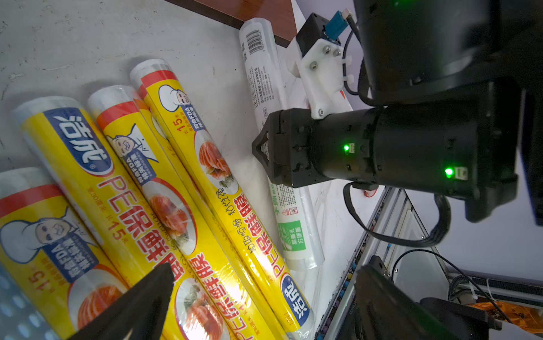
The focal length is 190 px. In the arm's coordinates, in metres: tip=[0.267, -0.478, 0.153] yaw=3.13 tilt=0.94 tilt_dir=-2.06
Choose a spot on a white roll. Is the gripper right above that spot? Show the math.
White roll: pixel (297, 223)
Going straight down, the gripper lands at: (212, 259)
Offset right in the picture ≈ 0.102 m
Offset up in the picture ≈ 0.032 m
Picture right, in the arm's axes = (cos(yaw), sin(yaw)) = (cos(3.13), sin(3.13)) = (-1.000, 0.012)
Picture up, in the arm's axes = (-sin(yaw), cos(yaw)) = (-0.012, -1.000)
Move = offset right · picture right + offset up · picture up = 0.102 · (-1.000, 0.012) + 0.032 · (-0.012, -1.000) = (-0.102, -0.031) m
Target = tip + move = (0.267, -0.478) + (-0.102, -0.031) = (0.165, -0.509) m
Length of the move = √((-0.102)² + (-0.031)²) = 0.107 m
Lined up (within 0.02 m)? 0.107 ≥ 0.02, so no
